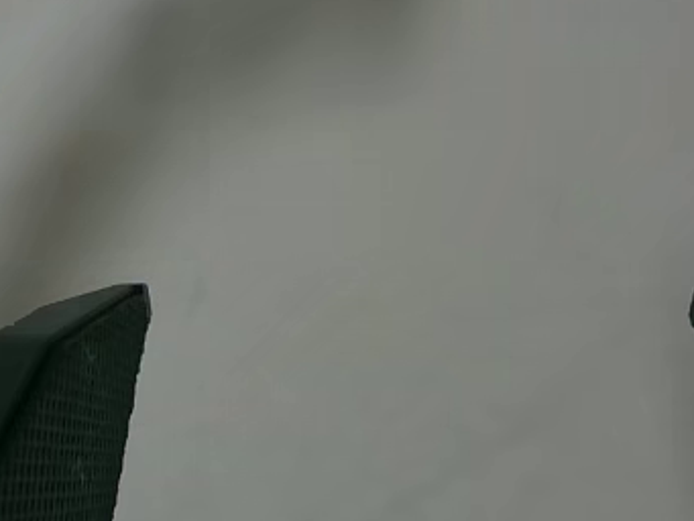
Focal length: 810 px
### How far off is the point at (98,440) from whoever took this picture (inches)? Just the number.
3.3

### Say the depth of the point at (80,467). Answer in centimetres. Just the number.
7.8

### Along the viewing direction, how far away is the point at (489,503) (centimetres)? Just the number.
18.2

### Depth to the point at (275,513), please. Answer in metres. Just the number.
0.200

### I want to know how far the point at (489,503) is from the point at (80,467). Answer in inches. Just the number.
4.9

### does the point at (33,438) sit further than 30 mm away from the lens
Yes.

